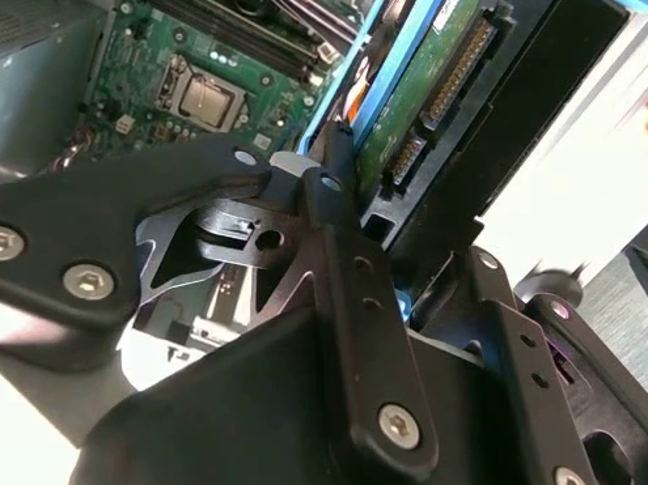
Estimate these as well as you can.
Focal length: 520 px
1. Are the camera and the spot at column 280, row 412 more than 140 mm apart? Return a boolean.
false
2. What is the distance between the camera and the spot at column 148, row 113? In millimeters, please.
436
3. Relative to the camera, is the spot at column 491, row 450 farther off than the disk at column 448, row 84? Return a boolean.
false
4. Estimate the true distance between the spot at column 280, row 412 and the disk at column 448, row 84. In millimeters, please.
74
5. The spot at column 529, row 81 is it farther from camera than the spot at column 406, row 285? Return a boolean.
false
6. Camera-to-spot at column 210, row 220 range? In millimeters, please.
108
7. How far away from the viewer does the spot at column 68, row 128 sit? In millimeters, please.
441
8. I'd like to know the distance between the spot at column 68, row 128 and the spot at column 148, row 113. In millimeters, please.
70
